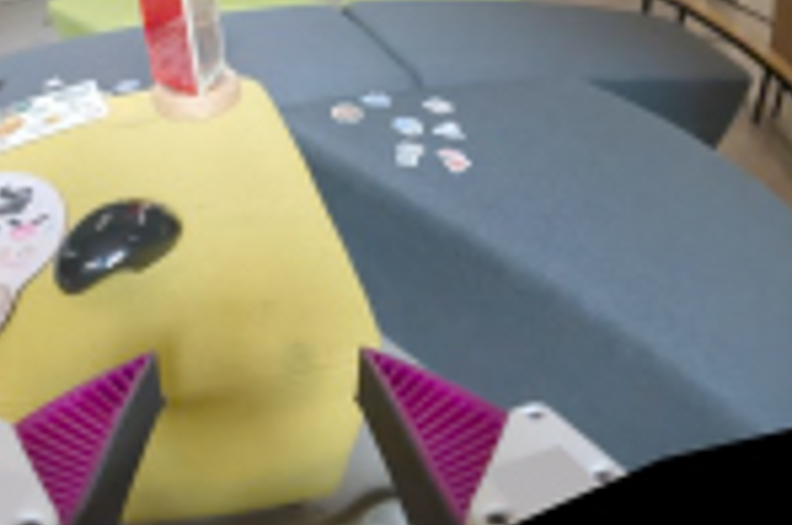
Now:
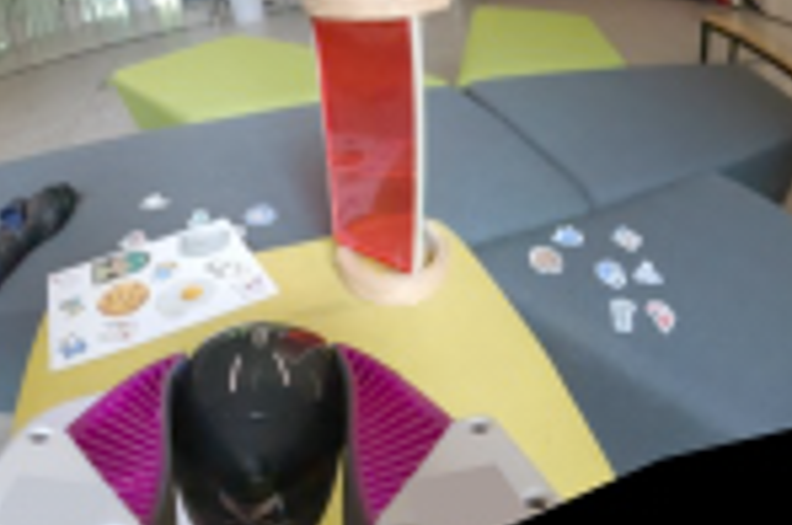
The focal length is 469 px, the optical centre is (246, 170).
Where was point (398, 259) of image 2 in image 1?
[185, 84]
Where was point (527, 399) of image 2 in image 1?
[267, 177]
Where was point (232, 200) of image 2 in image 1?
[110, 77]
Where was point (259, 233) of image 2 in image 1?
[122, 96]
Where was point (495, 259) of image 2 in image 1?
[301, 113]
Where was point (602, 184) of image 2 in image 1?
[436, 73]
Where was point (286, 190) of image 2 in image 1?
hidden
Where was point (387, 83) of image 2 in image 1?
out of view
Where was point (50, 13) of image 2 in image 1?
out of view
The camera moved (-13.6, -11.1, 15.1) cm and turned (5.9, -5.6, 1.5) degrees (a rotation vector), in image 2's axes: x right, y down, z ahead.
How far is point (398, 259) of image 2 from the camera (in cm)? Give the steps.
Match in image 1: (185, 84)
Lens distortion: small
Without the rotation = (185, 84) rotated by (-5.9, 5.6, -1.5) degrees = (230, 135)
Disparity in x = 230 - 398 = -168 px
Pixels from centre = 230 - 246 = -16 px
Depth = (focal length * move right - pixels from centre * move ahead) / disparity = (469 * (-13.6) - (-16) * 15.1) / (-168) = (-6378.4 - (-241.6)) / (-168) = -6136.8 / (-168) = 36.5 cm
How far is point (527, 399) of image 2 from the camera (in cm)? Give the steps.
Match in image 1: (267, 177)
Lens distortion: too large to triangulate
Depth by eye ~ 25.1 cm
